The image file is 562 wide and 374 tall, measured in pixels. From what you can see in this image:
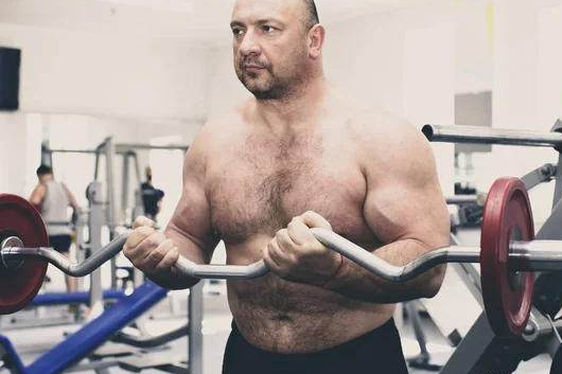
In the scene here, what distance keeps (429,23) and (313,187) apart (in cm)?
526

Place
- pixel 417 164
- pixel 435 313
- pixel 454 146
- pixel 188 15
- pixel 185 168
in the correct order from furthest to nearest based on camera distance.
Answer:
pixel 188 15 > pixel 454 146 > pixel 435 313 > pixel 185 168 > pixel 417 164

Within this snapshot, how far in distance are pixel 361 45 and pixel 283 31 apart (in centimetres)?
579

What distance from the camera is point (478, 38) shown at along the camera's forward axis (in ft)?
19.2

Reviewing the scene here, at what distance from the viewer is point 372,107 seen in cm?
156

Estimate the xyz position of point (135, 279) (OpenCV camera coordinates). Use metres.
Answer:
(-1.15, 0.73, 5.94)

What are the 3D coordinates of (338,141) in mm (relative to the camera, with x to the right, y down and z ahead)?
(118, -93, 1536)

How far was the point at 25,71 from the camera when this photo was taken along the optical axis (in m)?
7.96

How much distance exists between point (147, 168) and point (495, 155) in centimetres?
336

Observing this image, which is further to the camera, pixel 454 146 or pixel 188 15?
pixel 188 15

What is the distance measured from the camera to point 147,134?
28.7ft

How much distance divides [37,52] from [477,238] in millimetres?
5906

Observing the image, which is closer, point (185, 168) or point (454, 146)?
point (185, 168)

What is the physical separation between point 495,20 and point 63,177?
15.4 feet

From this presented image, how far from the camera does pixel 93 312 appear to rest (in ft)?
14.4

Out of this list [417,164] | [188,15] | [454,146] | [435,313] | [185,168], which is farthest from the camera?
[188,15]

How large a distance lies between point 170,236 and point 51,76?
693 centimetres

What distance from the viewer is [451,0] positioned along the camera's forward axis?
246 inches

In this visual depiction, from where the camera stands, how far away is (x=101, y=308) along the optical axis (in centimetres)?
447

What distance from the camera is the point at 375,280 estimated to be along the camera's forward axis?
1366mm

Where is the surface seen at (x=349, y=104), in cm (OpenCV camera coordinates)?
(15, -18, 161)

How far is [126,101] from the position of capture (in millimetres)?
8605

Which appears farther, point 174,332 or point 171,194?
point 171,194
